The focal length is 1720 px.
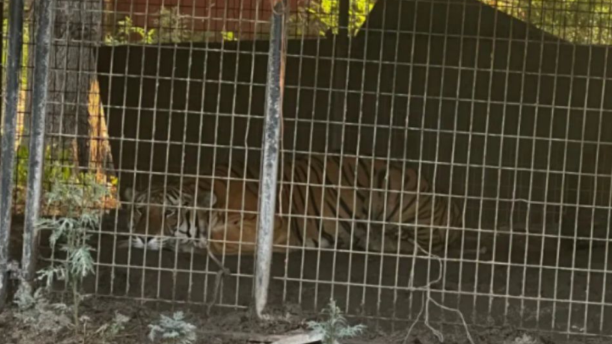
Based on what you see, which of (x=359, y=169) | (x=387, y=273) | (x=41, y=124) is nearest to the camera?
(x=41, y=124)

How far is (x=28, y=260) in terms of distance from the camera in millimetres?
9357

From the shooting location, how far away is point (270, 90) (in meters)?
9.29

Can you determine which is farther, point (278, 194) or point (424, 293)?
point (278, 194)

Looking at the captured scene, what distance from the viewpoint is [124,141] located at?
50.1 feet

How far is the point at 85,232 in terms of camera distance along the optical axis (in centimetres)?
860

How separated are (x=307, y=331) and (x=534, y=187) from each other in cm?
659

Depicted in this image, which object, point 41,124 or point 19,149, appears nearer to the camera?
point 41,124

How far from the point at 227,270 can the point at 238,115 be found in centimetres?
146

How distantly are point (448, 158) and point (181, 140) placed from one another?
2.43 meters

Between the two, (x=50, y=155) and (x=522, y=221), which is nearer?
(x=50, y=155)

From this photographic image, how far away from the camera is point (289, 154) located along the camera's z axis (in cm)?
1527

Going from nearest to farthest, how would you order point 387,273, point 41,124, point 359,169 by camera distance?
point 41,124 → point 387,273 → point 359,169

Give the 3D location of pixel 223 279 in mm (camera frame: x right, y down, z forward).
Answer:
(-525, 684, 10970)

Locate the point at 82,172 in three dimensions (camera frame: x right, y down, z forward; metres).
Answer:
(-1.35, 0.00, 10.39)

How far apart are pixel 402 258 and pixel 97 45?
3777mm

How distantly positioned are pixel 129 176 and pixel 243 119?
147cm

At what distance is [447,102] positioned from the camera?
610 inches

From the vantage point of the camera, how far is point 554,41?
1222cm

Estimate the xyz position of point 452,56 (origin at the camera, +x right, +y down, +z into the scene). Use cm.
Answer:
(131, -104, 1544)

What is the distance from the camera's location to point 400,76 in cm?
1558

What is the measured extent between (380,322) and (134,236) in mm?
3186

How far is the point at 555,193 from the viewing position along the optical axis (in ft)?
50.2
